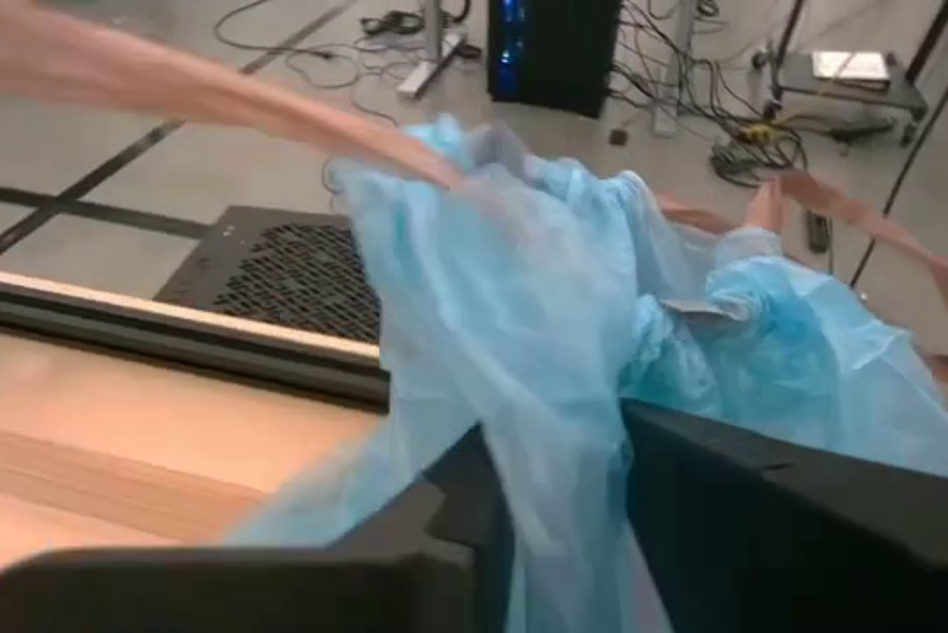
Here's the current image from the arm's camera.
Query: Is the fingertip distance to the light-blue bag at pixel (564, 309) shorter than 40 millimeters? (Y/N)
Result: Y
